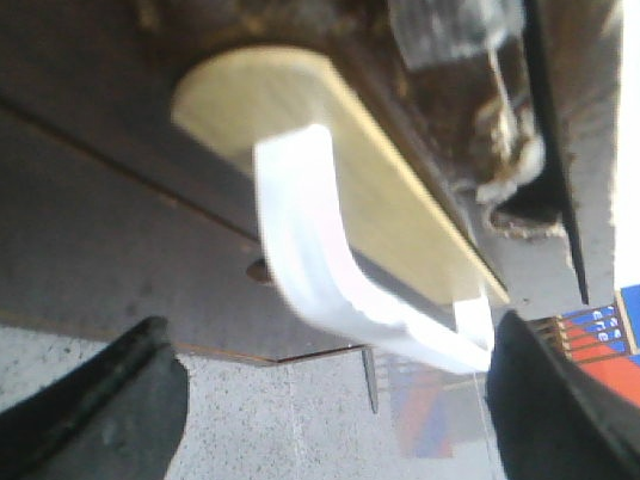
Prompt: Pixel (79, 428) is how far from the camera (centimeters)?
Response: 7.8 cm.

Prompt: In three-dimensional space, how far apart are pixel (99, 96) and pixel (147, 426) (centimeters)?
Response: 5.5 cm.

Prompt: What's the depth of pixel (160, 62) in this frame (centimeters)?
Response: 9.2 cm.

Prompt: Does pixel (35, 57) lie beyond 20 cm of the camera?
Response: Nope.

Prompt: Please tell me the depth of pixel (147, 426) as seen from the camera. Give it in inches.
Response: 3.9 in.

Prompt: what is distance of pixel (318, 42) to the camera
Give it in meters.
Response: 0.090 m.

